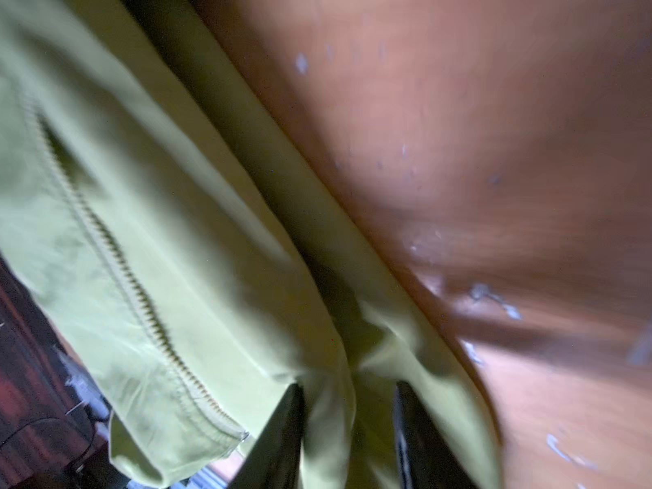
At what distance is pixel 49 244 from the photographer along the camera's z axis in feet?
0.44

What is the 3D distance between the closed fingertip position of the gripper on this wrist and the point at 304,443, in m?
0.02

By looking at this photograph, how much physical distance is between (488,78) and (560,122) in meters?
0.02

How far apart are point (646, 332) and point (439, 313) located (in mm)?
54

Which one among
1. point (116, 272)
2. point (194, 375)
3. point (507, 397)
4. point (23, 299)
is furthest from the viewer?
point (23, 299)

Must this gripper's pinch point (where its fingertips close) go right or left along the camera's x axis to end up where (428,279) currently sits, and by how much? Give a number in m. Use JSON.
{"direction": "right", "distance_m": 0.031}

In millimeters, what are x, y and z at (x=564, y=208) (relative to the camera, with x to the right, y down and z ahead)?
(63, -9, 67)

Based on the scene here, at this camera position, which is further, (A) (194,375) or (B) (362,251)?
(A) (194,375)

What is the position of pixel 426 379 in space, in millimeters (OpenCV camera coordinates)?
(38, 47, 100)

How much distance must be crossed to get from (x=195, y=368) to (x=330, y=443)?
85 millimetres

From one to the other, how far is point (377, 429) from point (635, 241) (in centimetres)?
7.8

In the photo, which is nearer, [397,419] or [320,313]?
[397,419]

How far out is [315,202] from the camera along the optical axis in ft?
0.33

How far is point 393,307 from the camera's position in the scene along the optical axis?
99 mm

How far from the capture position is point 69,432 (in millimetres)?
648

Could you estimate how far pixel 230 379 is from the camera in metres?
0.14

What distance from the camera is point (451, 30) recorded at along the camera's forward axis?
0.07 metres

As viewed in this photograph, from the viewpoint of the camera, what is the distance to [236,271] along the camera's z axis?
0.302ft

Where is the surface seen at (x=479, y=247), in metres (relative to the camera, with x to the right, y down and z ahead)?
(0.048, 0.001, 0.082)

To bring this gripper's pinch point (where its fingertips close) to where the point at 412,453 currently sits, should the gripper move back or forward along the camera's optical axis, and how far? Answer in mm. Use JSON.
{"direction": "back", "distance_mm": 33}

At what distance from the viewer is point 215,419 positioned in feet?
0.52

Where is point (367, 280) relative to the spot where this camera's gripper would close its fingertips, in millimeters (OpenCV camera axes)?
(10, -37, 5)

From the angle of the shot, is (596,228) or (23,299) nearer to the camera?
(596,228)

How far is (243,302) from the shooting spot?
9.3 centimetres

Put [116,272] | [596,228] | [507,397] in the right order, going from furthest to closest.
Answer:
1. [116,272]
2. [507,397]
3. [596,228]

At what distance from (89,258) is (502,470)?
196 mm

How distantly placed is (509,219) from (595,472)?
9.3cm
